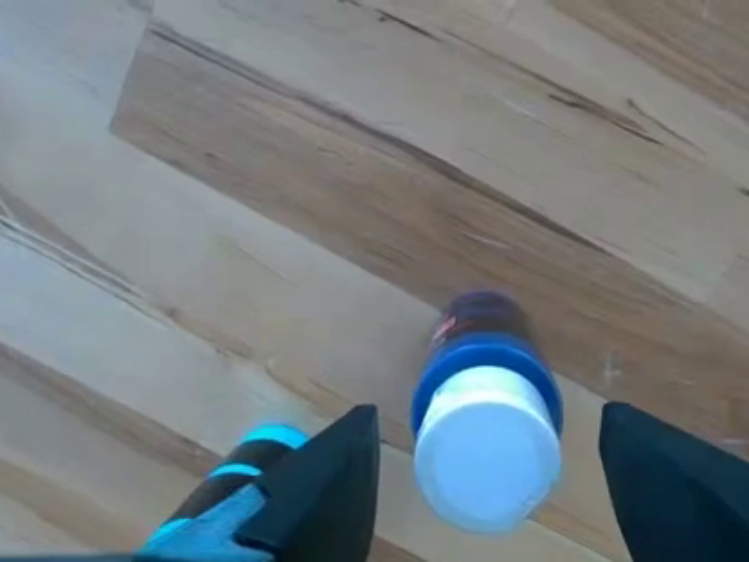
Input: Before grasping the light blue bottle at [258, 453], what lateral and vertical alignment move is needed (inches)?
Output: left by 2.8, then down by 2.0
Input: Along the approach direction, how far is the light blue bottle at [258, 453] past the fingertips (inches)? Number only.
Output: 2.6
Input: Let me know the depth of the white cap at [487, 433]. I need it in inches. Number only.
Output: 4.1
